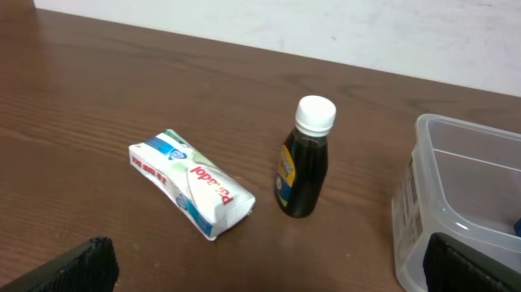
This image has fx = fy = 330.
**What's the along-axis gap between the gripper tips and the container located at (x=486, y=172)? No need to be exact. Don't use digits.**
seven inches

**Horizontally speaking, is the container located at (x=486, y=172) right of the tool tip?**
yep

